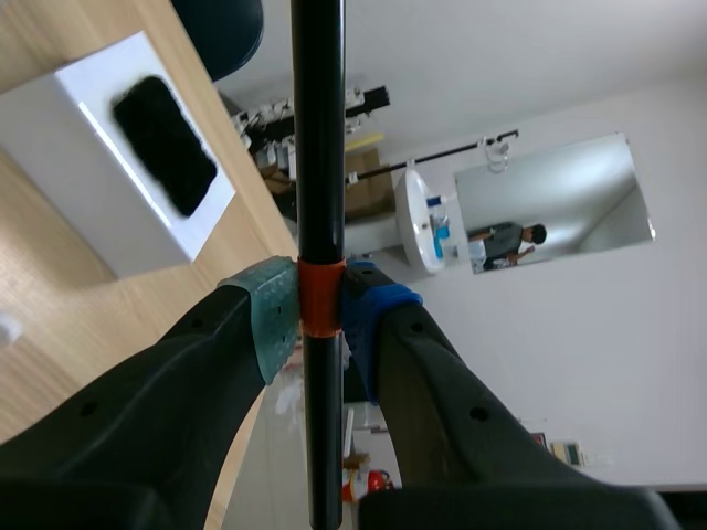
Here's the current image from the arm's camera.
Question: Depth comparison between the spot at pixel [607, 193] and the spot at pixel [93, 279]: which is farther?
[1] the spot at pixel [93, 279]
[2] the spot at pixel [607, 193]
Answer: 2

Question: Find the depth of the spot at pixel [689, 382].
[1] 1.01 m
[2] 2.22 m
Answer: 2

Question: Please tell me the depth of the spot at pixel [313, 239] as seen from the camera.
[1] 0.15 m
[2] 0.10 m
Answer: 2

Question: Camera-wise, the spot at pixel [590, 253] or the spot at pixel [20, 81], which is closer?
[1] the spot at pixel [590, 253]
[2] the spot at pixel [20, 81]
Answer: 2

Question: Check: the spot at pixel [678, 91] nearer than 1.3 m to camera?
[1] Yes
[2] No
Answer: 2

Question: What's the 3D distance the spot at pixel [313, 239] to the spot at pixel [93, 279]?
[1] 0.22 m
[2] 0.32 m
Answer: 2

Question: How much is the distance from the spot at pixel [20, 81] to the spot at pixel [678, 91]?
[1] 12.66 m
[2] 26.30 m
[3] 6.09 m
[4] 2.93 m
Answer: 4

